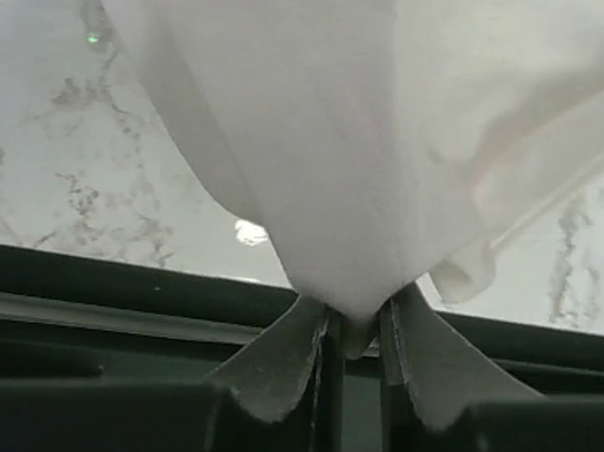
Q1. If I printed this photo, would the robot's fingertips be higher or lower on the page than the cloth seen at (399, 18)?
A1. lower

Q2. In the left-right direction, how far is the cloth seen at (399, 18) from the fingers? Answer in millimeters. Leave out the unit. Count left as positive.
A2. -11

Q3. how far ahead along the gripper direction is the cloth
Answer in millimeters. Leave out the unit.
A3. 73

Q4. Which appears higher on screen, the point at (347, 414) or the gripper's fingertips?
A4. the gripper's fingertips

